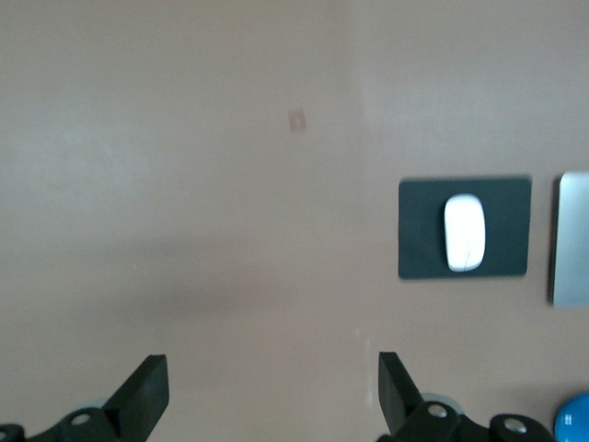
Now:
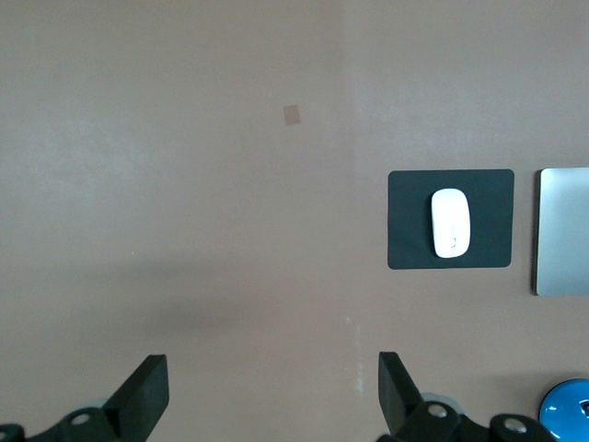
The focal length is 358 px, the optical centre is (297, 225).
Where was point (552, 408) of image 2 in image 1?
[568, 421]
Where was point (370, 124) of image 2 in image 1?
[380, 129]
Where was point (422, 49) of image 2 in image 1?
[436, 47]
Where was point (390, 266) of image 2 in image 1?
[401, 276]
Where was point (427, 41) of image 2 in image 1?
[441, 39]
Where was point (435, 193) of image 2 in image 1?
[449, 200]
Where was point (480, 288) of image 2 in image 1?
[494, 298]
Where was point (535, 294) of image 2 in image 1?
[551, 305]
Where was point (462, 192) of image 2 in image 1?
[477, 199]
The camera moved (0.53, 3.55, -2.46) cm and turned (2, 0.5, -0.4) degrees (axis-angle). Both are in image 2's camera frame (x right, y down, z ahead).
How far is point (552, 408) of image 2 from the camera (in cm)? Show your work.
Same point in image 1: (568, 421)
Lens distortion: small
Without the rotation = (568, 421) rotated by (-2, -0.5, 0.4) degrees = (567, 438)
Shift in y = 438 - 408 = 30 px
Pixels from centre = 438 - 225 = 213 px
Depth = (focal length * move down - pixels from centre * move ahead) / shift = (358 * 3.55 - 213 * (-2.46)) / 30 = (1270.9 - (-523.98)) / 30 = 1794.88 / 30 = 59.8 cm
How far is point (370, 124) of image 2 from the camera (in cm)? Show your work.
Same point in image 1: (380, 129)
Lens distortion: small
Without the rotation = (380, 129) rotated by (-2, -0.5, 0.4) degrees = (377, 143)
Shift in y = 143 - 124 = 19 px
Pixels from centre = 143 - 225 = -82 px
Depth = (focal length * move down - pixels from centre * move ahead) / shift = (358 * 3.55 - (-82) * (-2.46)) / 19 = (1270.9 - 201.72) / 19 = 1069.18 / 19 = 56.3 cm
